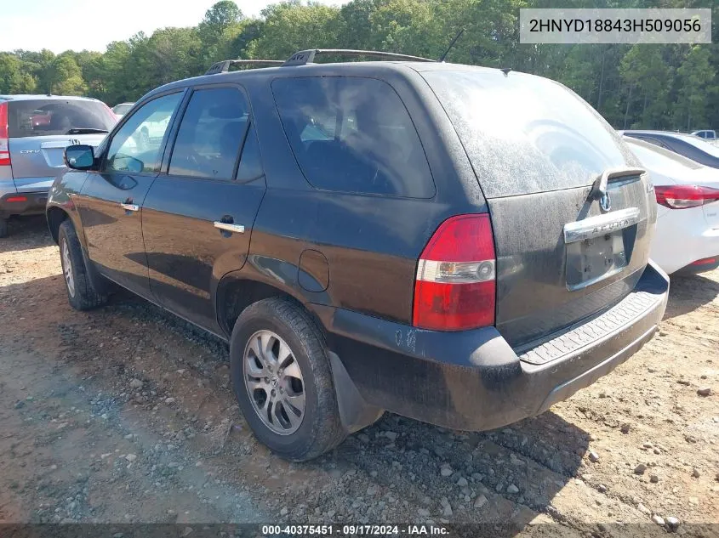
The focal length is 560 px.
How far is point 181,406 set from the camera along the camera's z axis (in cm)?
338

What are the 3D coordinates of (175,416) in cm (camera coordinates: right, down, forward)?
(-107, 86, 328)

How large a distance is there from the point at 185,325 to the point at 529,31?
4461 centimetres

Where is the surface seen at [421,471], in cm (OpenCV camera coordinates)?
(30, 98, 273)

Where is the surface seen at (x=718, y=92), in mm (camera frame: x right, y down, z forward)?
(24192, -11924, 37969)

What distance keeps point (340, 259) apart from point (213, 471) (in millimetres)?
1300

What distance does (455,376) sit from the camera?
81.5 inches

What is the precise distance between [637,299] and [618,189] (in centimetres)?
59

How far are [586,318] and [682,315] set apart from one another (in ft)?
8.99

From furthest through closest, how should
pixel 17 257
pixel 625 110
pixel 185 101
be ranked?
1. pixel 625 110
2. pixel 17 257
3. pixel 185 101

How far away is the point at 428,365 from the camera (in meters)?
2.11

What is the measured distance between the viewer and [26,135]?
746cm

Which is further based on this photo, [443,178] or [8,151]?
[8,151]

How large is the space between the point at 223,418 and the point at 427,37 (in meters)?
56.1

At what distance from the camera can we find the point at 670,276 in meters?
5.54

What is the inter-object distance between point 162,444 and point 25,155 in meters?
5.92

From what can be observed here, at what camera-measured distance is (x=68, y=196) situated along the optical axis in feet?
15.4

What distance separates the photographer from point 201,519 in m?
2.46

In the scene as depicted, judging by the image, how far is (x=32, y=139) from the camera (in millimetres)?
7402

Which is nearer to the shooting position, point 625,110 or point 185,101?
point 185,101

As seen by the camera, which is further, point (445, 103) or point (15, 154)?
point (15, 154)

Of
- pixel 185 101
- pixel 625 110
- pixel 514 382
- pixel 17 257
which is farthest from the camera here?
pixel 625 110

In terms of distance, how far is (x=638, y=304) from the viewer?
279cm
